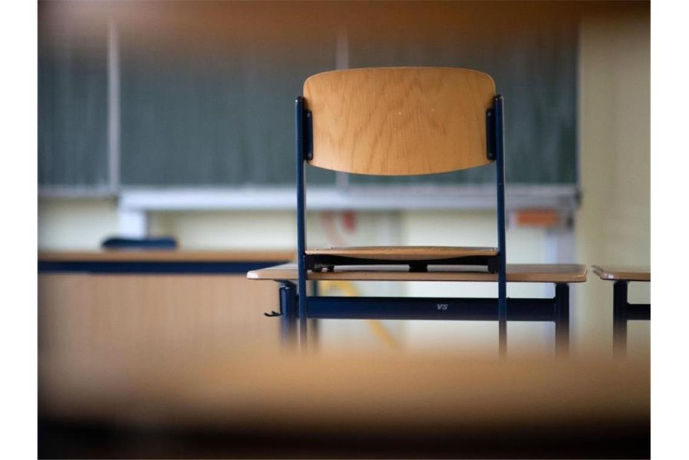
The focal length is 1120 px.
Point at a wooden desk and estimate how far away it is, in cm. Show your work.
Position in the image: (428, 305)
Opposite edges: (246, 275), (585, 280)
Span in pixels = √((585 − 246)² + (280 − 275)²) = 339 px
Actual span ≈ 70.8 cm
Depth = focal length × actual span ÷ span in pixels = 1120 × 70.8 ÷ 339 = 233.9 cm
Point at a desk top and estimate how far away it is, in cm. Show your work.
Position in the image: (431, 275)
Opposite edges: (246, 275), (585, 272)
Span in pixels = √((585 − 246)² + (275 − 272)²) = 339 px
Actual span ≈ 69.2 cm
Depth = focal length × actual span ÷ span in pixels = 1120 × 69.2 ÷ 339 = 228.6 cm
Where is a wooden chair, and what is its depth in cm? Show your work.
Position in the image: (399, 147)
Opposite edges: (384, 69), (502, 352)
Span in pixels = √((502 − 384)² + (352 − 69)²) = 307 px
Actual span ≈ 62.6 cm
Depth = focal length × actual span ÷ span in pixels = 1120 × 62.6 ÷ 307 = 228.4 cm
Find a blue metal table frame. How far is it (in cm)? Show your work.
Position in the image: (424, 311)
Opposite edges: (280, 309), (567, 313)
Span in pixels = √((567 − 280)² + (313 − 309)²) = 287 px
Actual span ≈ 60.4 cm
Depth = focal length × actual span ÷ span in pixels = 1120 × 60.4 ÷ 287 = 235.7 cm
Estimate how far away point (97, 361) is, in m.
1.744
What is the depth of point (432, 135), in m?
2.279
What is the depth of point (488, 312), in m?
2.313
